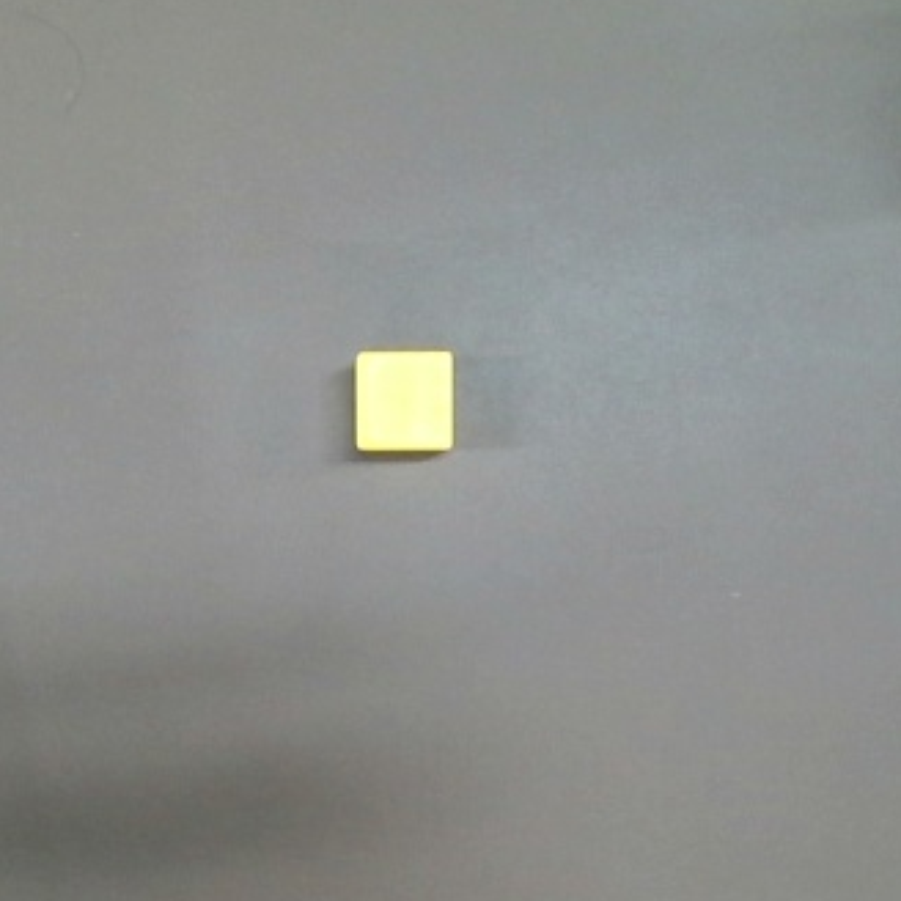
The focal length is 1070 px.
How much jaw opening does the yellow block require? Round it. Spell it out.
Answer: five centimetres
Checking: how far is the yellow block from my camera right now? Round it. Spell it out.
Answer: fifty-six centimetres
